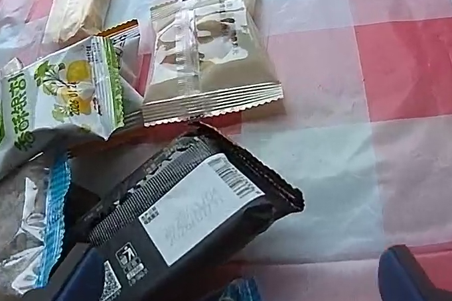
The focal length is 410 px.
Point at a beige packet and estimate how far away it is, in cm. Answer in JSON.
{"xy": [210, 58], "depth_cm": 18.8}
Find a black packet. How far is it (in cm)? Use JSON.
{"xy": [183, 217], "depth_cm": 13.2}
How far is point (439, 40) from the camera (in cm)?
17.9
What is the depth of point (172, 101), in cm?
18.4
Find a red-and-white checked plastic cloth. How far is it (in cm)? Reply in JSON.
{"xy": [435, 25], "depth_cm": 18.3}
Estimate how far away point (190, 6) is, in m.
0.210
